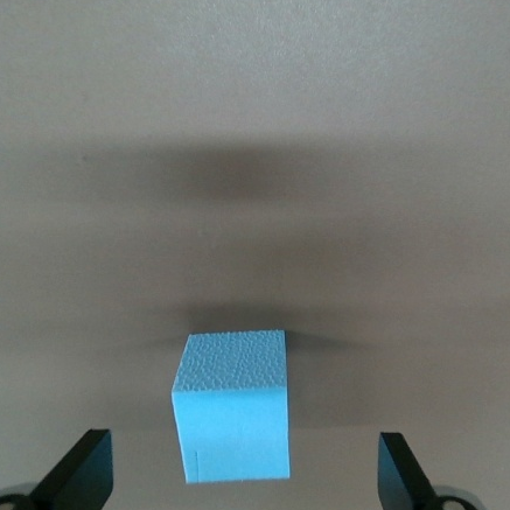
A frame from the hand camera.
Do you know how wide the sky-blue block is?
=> My estimate is 2.2 inches.
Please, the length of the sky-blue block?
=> 3.2 inches.
